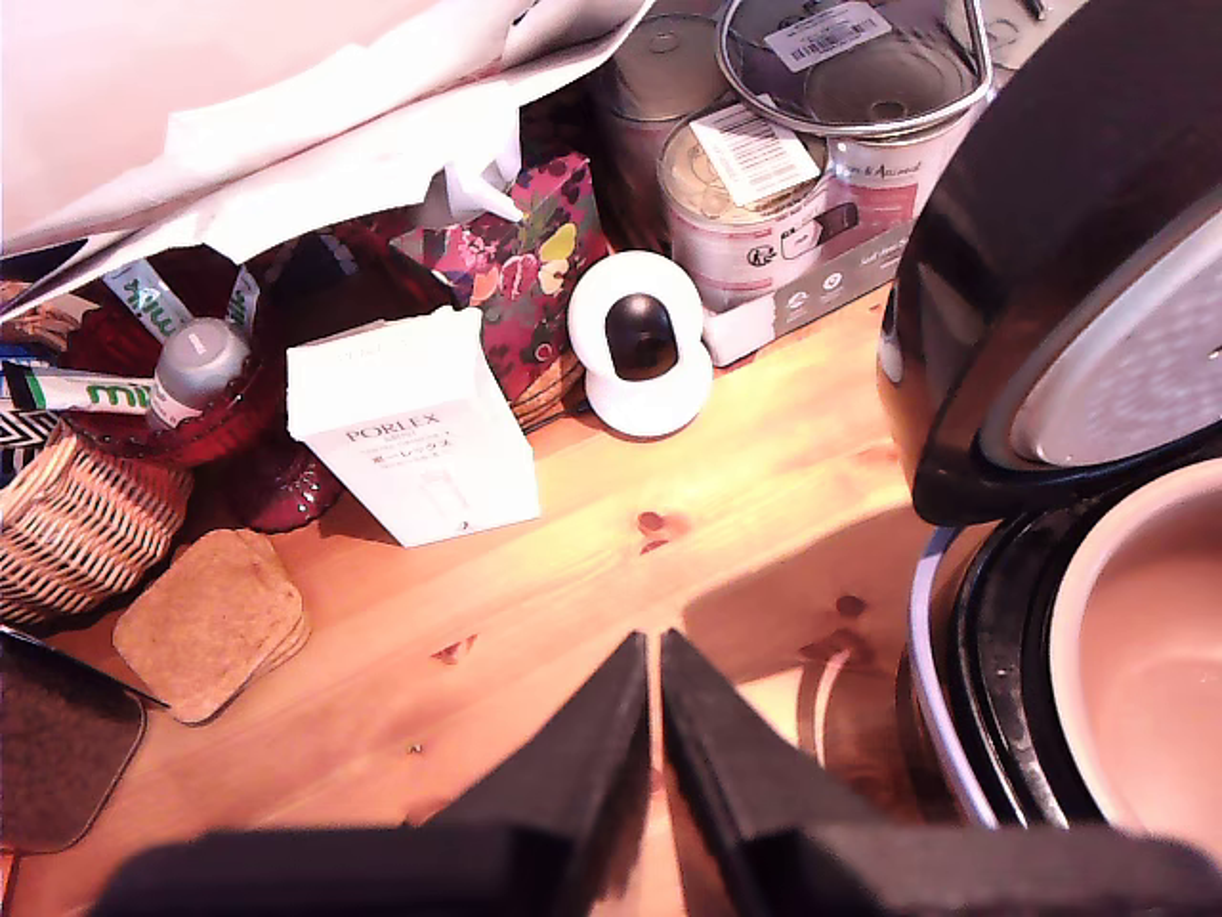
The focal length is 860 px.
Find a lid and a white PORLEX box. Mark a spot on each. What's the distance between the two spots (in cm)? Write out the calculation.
Lid: at (833, 67), depth ≈ 57.6 cm
White PORLEX box: at (396, 402), depth ≈ 46.0 cm
Difference across the image ≈ 34.7 cm
Depth difference = 57.6 - 46.0 = 11.6 cm
Total distance = √(difference across the image² + depth difference²) = √(34.7² + 11.6²) = 36.6 cm
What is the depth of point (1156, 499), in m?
0.298
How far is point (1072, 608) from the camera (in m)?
0.287
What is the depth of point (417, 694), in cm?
54.3
